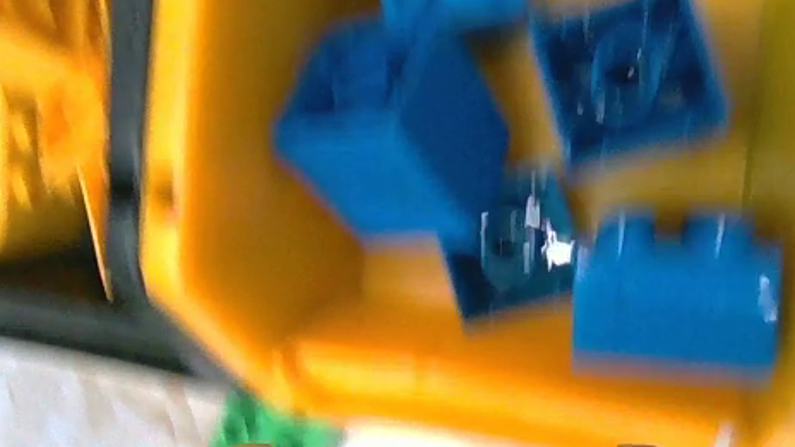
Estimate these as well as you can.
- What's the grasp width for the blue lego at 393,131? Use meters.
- My estimate is 0.049m.
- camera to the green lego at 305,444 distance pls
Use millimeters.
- Close to 185mm.
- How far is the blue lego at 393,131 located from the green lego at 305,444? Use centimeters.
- About 10.3cm apart.
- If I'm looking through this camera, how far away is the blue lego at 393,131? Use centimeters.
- The camera is 12.3cm from the blue lego at 393,131.
